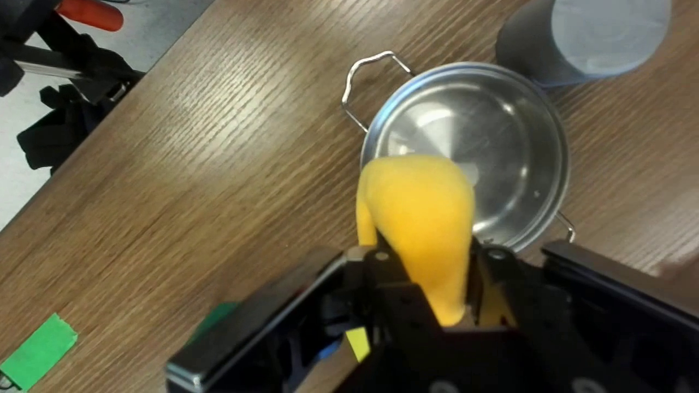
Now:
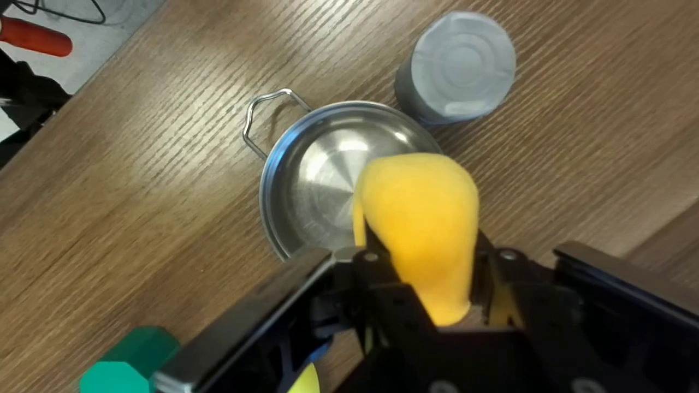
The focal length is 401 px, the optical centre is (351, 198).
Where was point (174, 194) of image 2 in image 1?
[259, 167]
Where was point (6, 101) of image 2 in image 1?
[76, 74]
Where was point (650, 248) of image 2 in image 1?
out of view
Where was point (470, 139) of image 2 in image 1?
[575, 103]
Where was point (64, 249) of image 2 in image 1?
[146, 225]
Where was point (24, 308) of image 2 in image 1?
[107, 285]
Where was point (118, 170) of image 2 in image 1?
[200, 142]
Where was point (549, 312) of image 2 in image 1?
on the gripper
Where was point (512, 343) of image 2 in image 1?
on the gripper
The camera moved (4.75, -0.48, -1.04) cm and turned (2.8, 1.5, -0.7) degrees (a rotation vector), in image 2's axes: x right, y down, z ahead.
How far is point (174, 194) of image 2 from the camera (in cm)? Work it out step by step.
In image 1: (259, 167)
Lens distortion: small
Corrected for the turn = (259, 167) rotated by (-2.8, -1.5, 0.7) degrees = (248, 185)
Parallax in x = 248 - 174 = 74 px
Pixels from centre = 248 - 351 = -103 px
Depth = (focal length * move right - pixels from centre * move ahead) / parallax = (401 * 4.75 - (-103) * (-1.04)) / 74 = (1904.75 - 107.12) / 74 = 1797.63 / 74 = 24.3 cm
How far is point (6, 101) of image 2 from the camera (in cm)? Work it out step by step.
In image 1: (76, 74)
Lens distortion: small
Corrected for the turn = (76, 74) rotated by (-2.8, -1.5, 0.7) degrees = (66, 90)
Parallax in x = 66 - 6 = 60 px
Pixels from centre = 66 - 351 = -285 px
Depth = (focal length * move right - pixels from centre * move ahead) / parallax = (401 * 4.75 - (-285) * (-1.04)) / 60 = (1904.75 - 296.4) / 60 = 1608.35 / 60 = 26.8 cm
